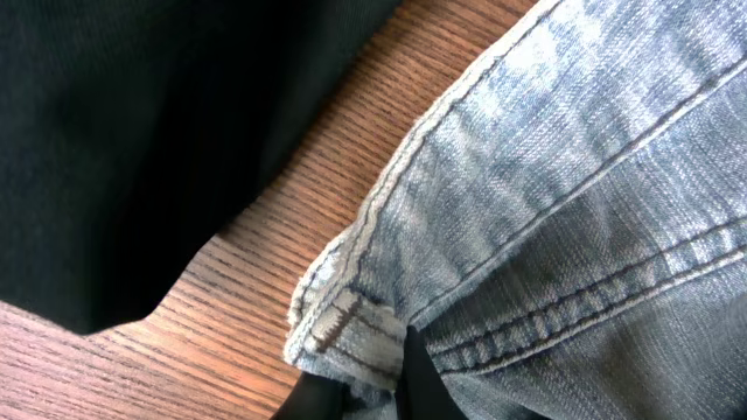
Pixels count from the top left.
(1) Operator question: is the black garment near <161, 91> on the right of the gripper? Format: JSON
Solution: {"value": false}
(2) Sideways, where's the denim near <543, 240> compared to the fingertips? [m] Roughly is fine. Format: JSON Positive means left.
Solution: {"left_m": -0.04}
